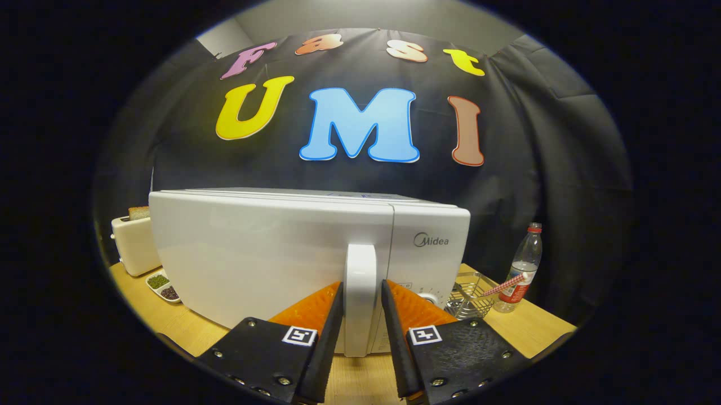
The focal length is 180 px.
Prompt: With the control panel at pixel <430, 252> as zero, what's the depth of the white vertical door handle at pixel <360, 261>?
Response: -0.9 in.

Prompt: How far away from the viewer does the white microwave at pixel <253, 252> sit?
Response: 5.2 in.

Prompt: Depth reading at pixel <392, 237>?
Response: 5.4 in.

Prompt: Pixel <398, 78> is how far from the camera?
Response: 18.8 in.

